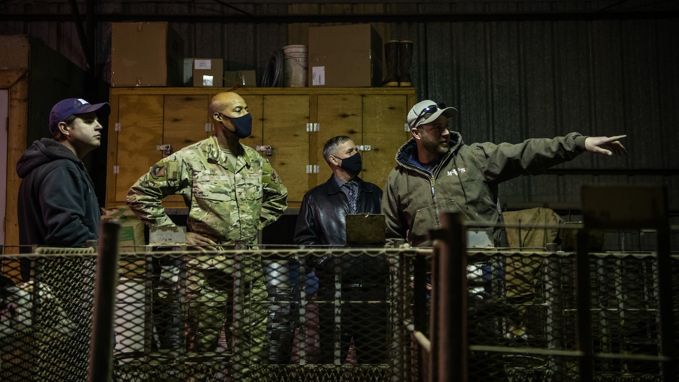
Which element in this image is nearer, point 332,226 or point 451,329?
point 451,329

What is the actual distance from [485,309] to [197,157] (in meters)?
2.40

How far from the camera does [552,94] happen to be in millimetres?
7047

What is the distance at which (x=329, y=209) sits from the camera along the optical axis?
4.48 metres

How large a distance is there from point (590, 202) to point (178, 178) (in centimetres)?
295

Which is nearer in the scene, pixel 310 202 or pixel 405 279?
pixel 405 279

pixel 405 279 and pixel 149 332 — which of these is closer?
pixel 405 279

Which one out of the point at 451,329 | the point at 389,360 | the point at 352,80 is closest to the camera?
the point at 451,329

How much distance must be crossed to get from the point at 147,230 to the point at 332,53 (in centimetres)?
273

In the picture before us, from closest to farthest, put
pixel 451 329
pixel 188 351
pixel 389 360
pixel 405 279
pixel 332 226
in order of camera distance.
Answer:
1. pixel 451 329
2. pixel 405 279
3. pixel 389 360
4. pixel 188 351
5. pixel 332 226

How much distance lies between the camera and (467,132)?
7035mm

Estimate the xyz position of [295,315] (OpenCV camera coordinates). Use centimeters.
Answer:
(-18, 51, 244)

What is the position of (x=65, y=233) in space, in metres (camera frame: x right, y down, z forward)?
(-1.33, 0.21, 2.86)

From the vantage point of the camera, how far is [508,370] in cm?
240

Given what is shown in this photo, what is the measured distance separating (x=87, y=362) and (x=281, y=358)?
2.38 feet

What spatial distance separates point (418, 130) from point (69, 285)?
7.08ft

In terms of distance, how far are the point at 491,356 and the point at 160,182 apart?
251 cm

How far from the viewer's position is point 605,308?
2035 millimetres

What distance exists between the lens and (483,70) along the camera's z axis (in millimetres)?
7074

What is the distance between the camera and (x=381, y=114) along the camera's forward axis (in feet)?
19.8

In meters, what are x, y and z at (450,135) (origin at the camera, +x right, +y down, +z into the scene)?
(0.67, -0.33, 3.55)

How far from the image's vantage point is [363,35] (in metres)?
6.06

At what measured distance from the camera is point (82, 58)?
279 inches
